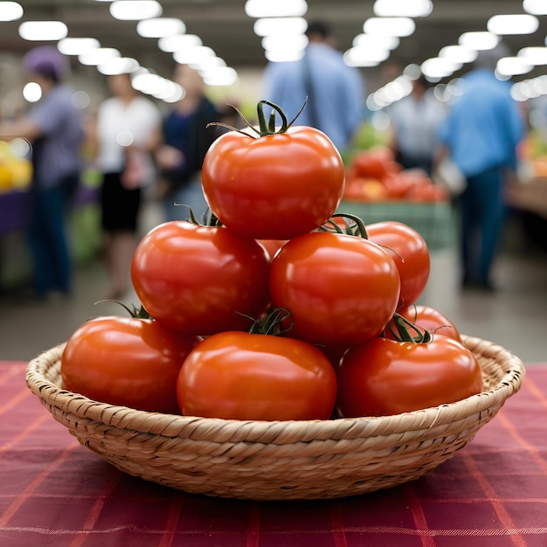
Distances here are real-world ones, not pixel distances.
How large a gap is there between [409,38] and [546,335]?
48.4ft

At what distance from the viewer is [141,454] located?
30.5 inches

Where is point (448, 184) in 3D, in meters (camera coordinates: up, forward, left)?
(0.90, 7.36, -1.77)

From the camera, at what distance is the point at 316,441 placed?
0.72 m

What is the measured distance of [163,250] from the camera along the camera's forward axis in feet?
2.95

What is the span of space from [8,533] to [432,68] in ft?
74.2

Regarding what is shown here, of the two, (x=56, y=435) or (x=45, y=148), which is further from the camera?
(x=45, y=148)

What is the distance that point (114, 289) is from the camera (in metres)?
5.59

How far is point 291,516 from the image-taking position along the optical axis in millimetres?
785

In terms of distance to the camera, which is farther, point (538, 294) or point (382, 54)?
point (382, 54)

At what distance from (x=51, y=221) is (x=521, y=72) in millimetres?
20867

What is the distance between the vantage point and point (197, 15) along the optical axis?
44.7 feet

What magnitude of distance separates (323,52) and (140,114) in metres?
1.51

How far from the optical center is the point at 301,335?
0.87m

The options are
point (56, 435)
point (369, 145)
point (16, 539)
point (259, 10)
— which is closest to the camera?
point (16, 539)

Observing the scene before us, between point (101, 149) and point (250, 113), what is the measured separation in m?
4.00

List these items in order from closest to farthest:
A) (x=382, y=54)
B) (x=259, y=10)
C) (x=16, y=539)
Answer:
1. (x=16, y=539)
2. (x=259, y=10)
3. (x=382, y=54)

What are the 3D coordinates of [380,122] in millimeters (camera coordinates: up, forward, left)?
(5628, 27172, -3997)

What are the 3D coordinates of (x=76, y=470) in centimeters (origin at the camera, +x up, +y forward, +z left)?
(-25, 91, 25)

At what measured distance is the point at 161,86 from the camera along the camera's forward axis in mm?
25609

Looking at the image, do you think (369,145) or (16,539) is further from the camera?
(369,145)

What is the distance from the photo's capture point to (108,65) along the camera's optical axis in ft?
66.9

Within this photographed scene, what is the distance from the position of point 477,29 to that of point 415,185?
12912 millimetres
